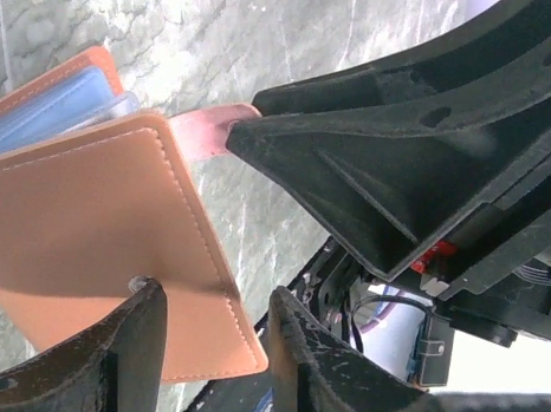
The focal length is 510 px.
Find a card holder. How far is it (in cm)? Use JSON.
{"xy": [66, 216], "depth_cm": 12.8}
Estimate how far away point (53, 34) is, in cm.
16.3
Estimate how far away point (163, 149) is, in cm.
11.9
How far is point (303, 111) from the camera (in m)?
0.197
